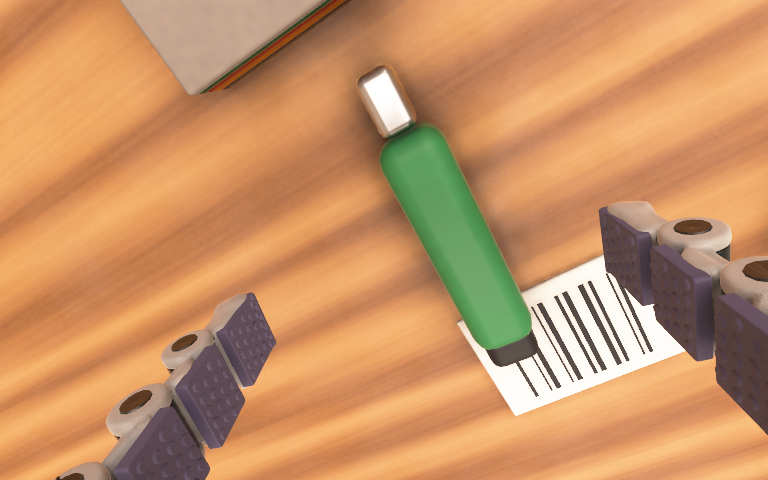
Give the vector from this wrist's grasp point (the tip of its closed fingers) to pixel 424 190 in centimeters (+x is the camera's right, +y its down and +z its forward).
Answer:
(0.5, -3.6, 4.4)

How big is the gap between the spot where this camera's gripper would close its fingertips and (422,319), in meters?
0.113

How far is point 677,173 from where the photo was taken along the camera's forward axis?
0.214 meters

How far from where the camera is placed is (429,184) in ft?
0.627

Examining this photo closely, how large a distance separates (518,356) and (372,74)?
15.4cm

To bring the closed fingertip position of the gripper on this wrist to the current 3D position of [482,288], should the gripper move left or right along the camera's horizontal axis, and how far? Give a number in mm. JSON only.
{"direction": "right", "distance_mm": 34}

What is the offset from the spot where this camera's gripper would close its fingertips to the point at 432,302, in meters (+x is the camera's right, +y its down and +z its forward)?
(0.015, 0.022, 0.103)

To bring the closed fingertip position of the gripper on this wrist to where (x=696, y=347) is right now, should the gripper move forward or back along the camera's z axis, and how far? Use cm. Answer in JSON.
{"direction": "back", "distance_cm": 5.1}

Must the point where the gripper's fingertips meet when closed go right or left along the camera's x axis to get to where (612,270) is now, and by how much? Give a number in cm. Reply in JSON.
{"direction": "right", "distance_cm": 5.8}

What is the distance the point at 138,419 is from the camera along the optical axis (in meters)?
0.102

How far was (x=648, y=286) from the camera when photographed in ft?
0.387

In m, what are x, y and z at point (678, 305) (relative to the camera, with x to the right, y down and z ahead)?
(0.067, 0.015, 0.100)

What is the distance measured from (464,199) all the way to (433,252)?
0.095ft

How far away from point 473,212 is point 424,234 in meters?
0.024

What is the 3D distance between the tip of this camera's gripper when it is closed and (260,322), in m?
0.059

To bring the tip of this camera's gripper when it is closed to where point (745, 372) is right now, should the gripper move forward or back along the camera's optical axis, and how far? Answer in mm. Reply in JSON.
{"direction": "back", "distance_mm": 67}

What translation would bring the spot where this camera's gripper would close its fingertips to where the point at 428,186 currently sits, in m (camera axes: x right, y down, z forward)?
(0.006, -0.037, 0.043)

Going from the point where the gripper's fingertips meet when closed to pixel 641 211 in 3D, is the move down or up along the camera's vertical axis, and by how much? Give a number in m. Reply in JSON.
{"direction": "up", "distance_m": 0.022}

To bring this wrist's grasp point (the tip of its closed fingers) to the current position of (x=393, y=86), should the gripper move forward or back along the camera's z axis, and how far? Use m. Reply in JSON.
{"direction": "forward", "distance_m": 0.036}

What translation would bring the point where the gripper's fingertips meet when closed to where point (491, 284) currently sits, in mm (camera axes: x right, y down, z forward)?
(38, 7, 58)
